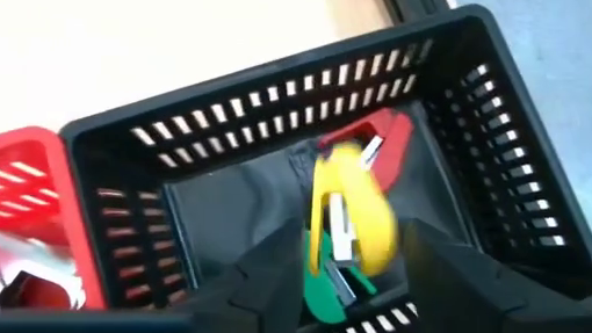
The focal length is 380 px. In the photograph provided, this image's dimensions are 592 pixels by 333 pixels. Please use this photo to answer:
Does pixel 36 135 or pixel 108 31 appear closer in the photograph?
pixel 36 135

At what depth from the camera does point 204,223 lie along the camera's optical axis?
0.551 ft

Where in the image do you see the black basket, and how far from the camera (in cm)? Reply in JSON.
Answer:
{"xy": [498, 137], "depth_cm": 14.1}

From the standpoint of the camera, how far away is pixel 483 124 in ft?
0.478

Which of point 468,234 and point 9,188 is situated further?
point 468,234

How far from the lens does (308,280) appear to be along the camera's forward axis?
149mm

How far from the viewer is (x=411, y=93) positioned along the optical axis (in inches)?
6.71

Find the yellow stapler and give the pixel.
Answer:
(352, 211)

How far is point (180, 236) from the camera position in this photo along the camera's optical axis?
0.165 meters

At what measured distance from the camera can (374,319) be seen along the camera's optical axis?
0.153m

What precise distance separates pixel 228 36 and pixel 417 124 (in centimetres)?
10.1

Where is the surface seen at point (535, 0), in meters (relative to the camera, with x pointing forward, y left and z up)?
(0.724, -0.481, 0.333)

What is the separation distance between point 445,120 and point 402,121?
0.063ft

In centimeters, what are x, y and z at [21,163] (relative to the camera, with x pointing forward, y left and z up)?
(12.9, 9.0, 0.1)

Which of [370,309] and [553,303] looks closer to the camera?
[553,303]

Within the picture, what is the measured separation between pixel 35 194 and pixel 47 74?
63 mm

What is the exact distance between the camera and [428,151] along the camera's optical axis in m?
0.174

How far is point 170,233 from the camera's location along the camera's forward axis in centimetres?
16.1

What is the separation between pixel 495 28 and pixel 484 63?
0.012 m
